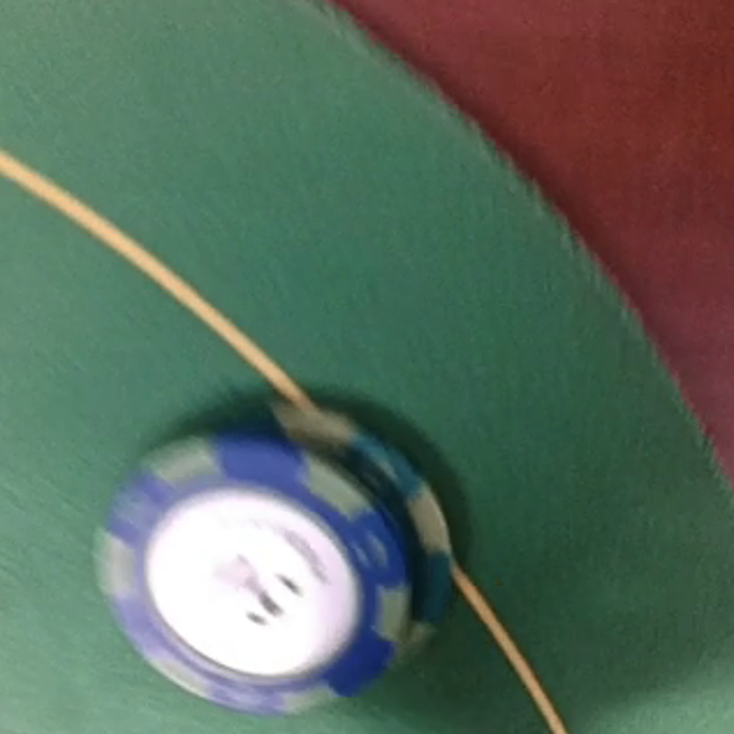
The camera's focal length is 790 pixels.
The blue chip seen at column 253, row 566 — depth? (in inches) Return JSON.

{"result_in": 3.7}

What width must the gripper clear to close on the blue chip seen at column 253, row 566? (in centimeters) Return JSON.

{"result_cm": 4.0}

